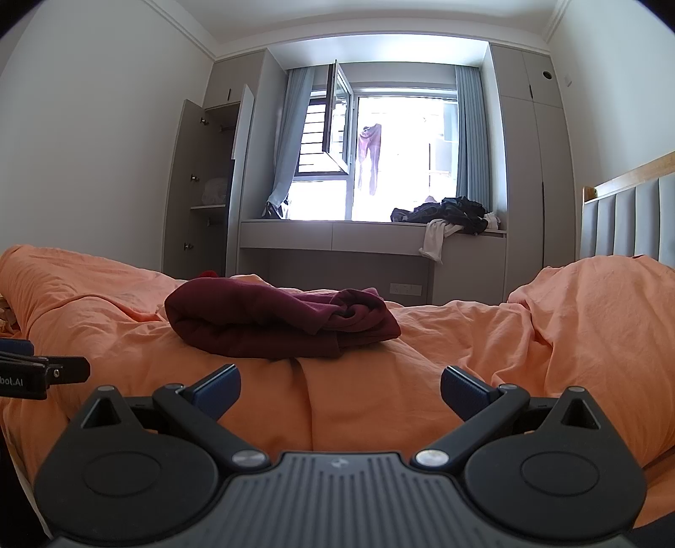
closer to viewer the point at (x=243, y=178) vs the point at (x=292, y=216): point at (x=243, y=178)
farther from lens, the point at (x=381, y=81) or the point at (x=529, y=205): point at (x=381, y=81)
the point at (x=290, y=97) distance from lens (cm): 246
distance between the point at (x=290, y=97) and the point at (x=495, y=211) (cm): 205
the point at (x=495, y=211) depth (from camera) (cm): 204
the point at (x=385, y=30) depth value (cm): 179
